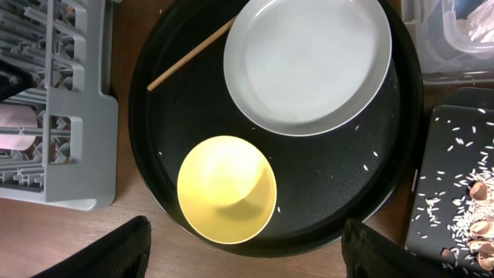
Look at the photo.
Question: my fingertips and the round tray near column 332, row 191, less than 12 centimetres apart?
A) Yes B) No
Answer: B)

Question: Figure out the distance from the fingertips to the yellow bowl near column 227, row 182.
A) 22.5 centimetres B) 39.2 centimetres
Answer: A)

